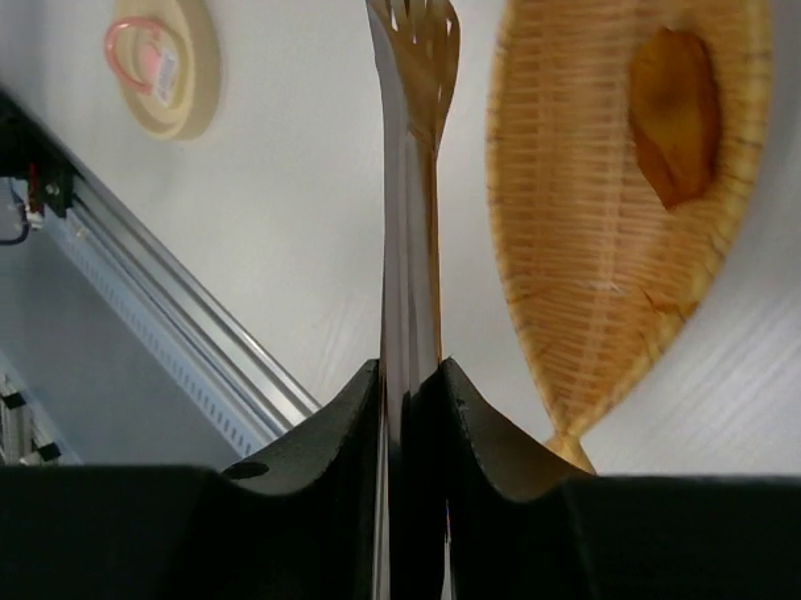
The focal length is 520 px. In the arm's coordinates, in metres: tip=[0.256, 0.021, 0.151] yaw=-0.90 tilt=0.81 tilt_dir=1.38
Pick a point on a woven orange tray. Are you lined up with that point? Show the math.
Woven orange tray: at (605, 270)
Spot straight below the gripper: (552, 288)
Gap right in the picture: about 0.020 m
Gap up in the picture: about 0.009 m
Picture right, in the arm's axes = (cos(yaw), sin(yaw)) = (cos(-0.90), sin(-0.90)) = (0.622, -0.783)
Picture up, in the arm's axes = (-sin(yaw), cos(yaw)) = (0.783, 0.622)
Move = gap right * picture right + gap up * picture up = 0.020 * (0.622, -0.783) + 0.009 * (0.783, 0.622) = (0.019, -0.010) m
Target = tip + move = (0.256, 0.021) + (0.019, -0.010) = (0.275, 0.011) m
Length of the move = sqrt(0.019^2 + (-0.010)^2) = 0.021 m
Lined up (within 0.02 m)? 0.021 >= 0.02, so no
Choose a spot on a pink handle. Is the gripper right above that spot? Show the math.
Pink handle: at (133, 21)
Spot straight below the gripper: (552, 288)
Gap right in the picture: about -0.341 m
Gap up in the picture: about 0.152 m
Picture right, in the arm's axes = (cos(yaw), sin(yaw)) = (cos(-0.90), sin(-0.90)) = (0.622, -0.783)
Picture up, in the arm's axes = (-sin(yaw), cos(yaw)) = (0.783, 0.622)
Move = gap right * picture right + gap up * picture up = -0.341 * (0.622, -0.783) + 0.152 * (0.783, 0.622) = (-0.093, 0.362) m
Target = tip + move = (0.256, 0.021) + (-0.093, 0.362) = (0.163, 0.383) m
Length of the move = sqrt((-0.093)^2 + 0.362^2) = 0.374 m
Lined up (within 0.02 m)? 0.374 >= 0.02, so no
